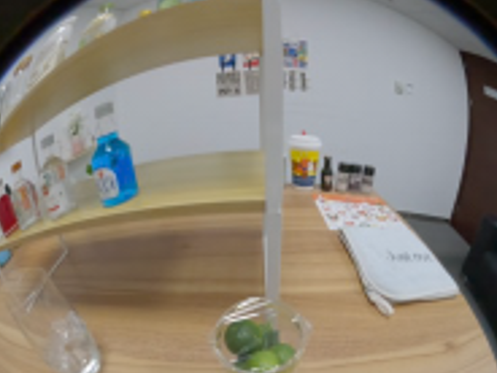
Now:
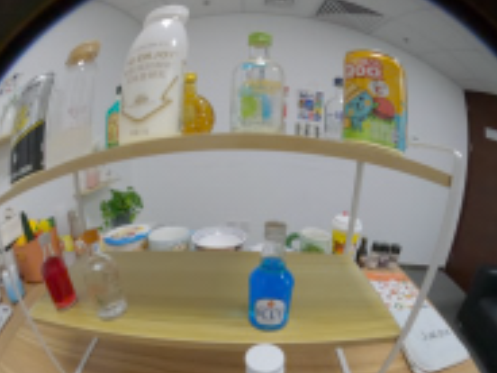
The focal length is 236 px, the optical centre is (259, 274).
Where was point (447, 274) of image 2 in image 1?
[452, 226]
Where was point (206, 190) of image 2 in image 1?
[193, 142]
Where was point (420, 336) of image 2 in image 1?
[384, 254]
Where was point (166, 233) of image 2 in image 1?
hidden
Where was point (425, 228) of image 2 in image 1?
[427, 176]
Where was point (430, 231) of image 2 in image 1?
[433, 179]
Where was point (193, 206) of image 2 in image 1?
hidden
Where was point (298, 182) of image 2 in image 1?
[287, 126]
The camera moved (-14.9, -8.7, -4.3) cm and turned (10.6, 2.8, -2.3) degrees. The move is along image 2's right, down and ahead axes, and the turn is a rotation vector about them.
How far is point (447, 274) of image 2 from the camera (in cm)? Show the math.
In image 1: (452, 226)
Lens distortion: too large to triangulate
Estimated depth ≈ 222.8 cm
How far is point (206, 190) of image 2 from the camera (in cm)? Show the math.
In image 1: (193, 142)
Lens distortion: too large to triangulate
Estimated depth ≈ 188.0 cm
